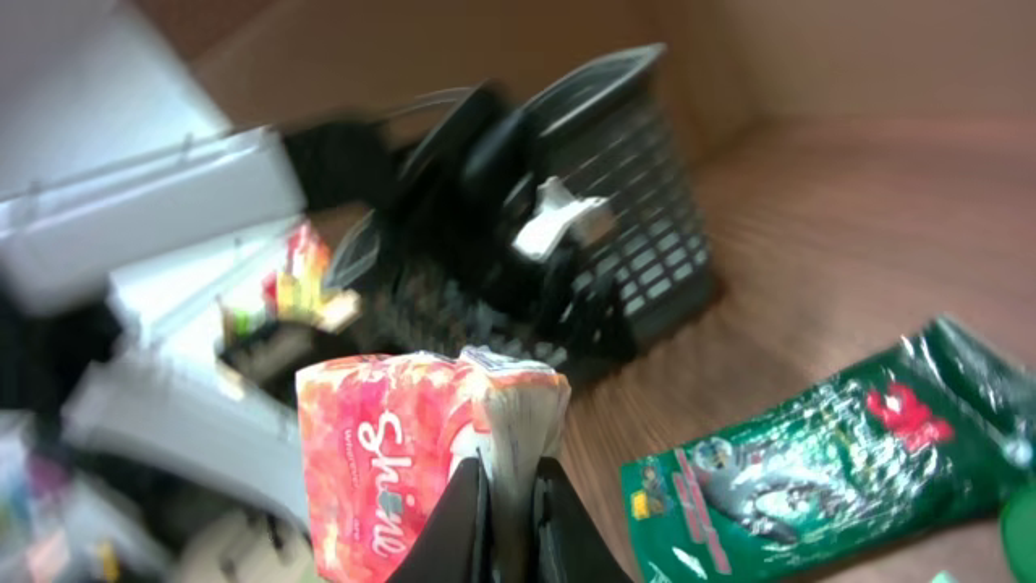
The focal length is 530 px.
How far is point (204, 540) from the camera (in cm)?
295.5
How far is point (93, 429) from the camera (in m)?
0.34
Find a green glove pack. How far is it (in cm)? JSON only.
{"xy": [891, 454], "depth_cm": 34.9}
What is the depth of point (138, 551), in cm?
280.4
